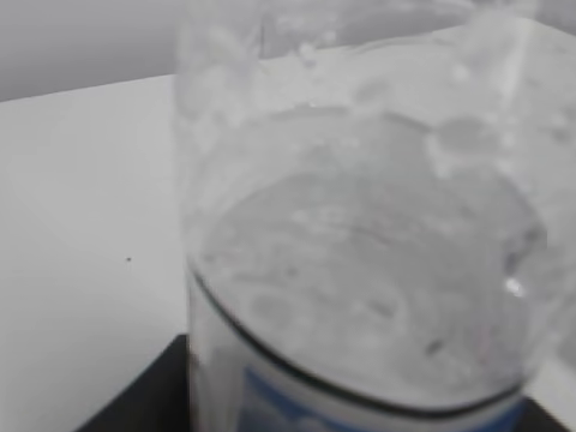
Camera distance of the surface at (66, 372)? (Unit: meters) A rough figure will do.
The camera is separated from the surface at (66, 372) by 0.21 m.

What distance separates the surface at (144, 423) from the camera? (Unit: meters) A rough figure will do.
The distance between the lens and the surface at (144, 423) is 0.09 m.

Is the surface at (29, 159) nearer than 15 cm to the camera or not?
No

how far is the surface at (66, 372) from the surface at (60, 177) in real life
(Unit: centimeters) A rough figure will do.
The actual distance between the surface at (60, 177) and the surface at (66, 372) is close to 13 cm.

